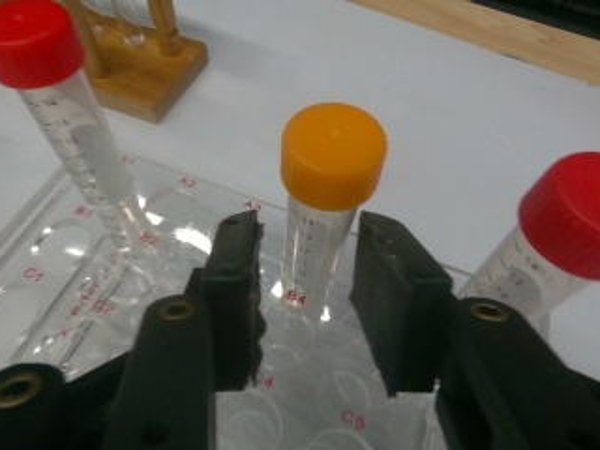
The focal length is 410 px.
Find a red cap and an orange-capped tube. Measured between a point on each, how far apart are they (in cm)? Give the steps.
Red cap: at (591, 207), depth: about 6.4 cm
Orange-capped tube: at (332, 137), depth: about 7.9 cm
Offset in the image plane: about 4.1 cm
Depth offset = 7.9 - 6.4 = 1.5 cm
Straight-line distance = sqrt(offset in the image plane^2 + depth offset^2) = sqrt(4.1^2 + 1.5^2) = 4.4 cm
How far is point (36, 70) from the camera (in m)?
0.089
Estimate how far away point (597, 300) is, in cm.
19.2
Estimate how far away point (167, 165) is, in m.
0.233
